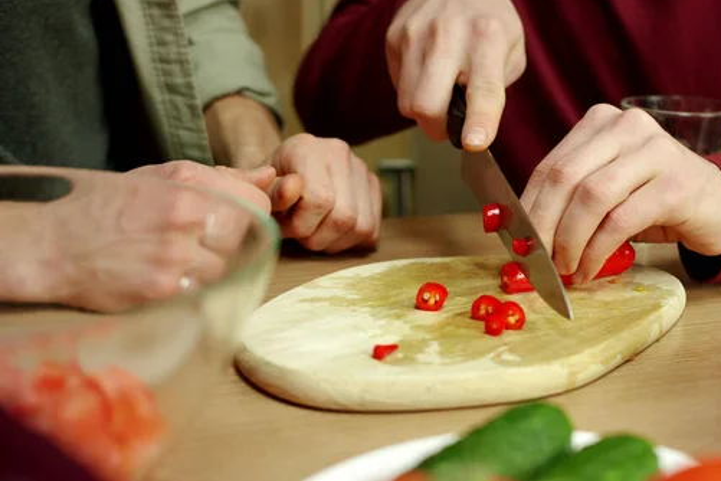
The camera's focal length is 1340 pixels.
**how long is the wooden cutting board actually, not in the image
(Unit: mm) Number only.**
286

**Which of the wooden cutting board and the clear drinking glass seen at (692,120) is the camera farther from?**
clear drinking glass

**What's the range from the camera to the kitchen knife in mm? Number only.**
964

